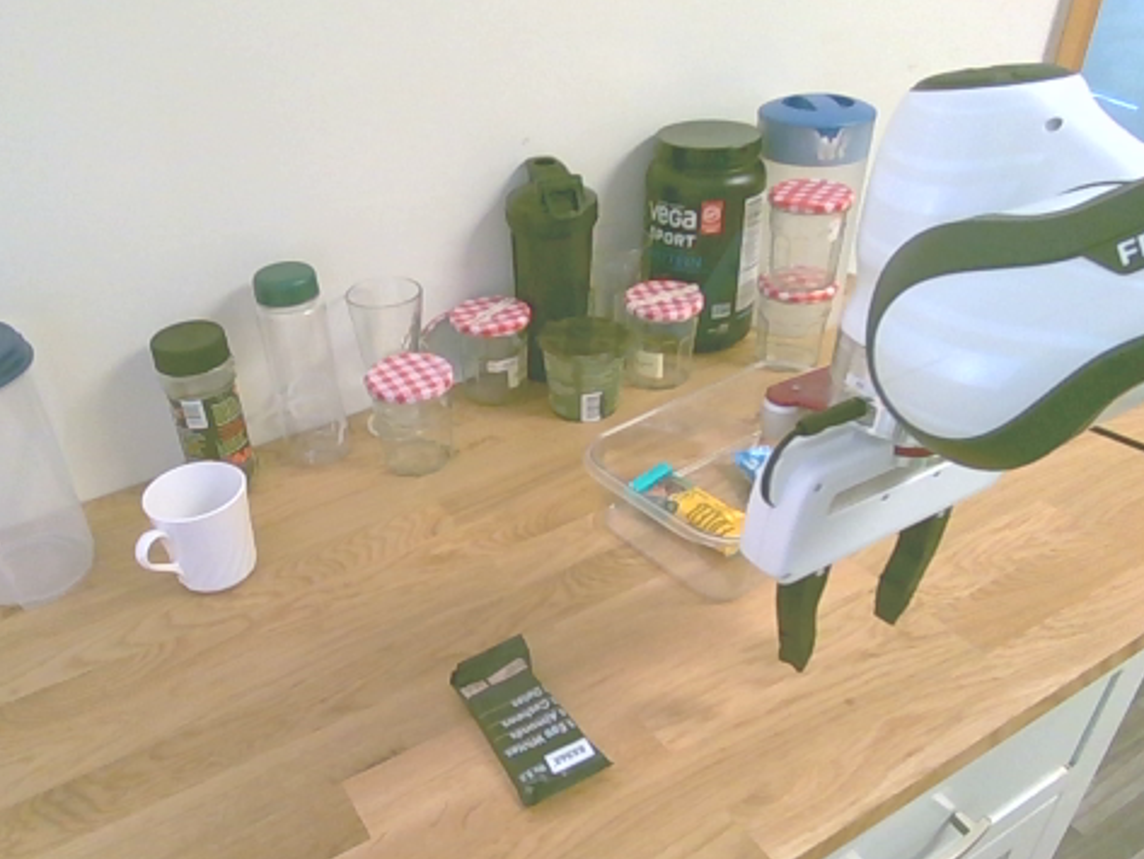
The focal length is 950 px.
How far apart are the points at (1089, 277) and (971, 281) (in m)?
0.04
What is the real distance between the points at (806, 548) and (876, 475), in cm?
5.7
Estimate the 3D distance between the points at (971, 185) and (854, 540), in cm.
19.9
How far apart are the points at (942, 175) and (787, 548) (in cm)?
19.5
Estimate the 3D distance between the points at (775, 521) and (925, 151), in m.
0.19
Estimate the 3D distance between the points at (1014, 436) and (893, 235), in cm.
14.4
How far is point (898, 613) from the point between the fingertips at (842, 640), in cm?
4.3
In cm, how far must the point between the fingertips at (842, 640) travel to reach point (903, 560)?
6.5
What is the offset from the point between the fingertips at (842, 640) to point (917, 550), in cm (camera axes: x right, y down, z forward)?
3.8, -6.1, -2.5
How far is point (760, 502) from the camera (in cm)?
51.7
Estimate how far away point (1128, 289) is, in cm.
31.5
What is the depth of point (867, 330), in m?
0.49
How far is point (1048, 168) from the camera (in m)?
0.41
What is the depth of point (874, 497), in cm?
53.1
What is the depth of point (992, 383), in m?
0.35
